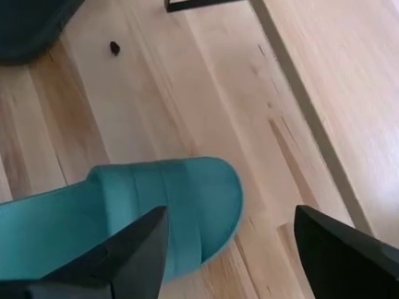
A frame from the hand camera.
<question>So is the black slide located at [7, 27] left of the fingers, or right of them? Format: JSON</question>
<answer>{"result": "left"}</answer>
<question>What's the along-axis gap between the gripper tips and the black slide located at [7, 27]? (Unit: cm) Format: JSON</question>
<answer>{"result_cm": 20.6}</answer>
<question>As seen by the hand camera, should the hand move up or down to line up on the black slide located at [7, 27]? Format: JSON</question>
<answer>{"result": "up"}</answer>
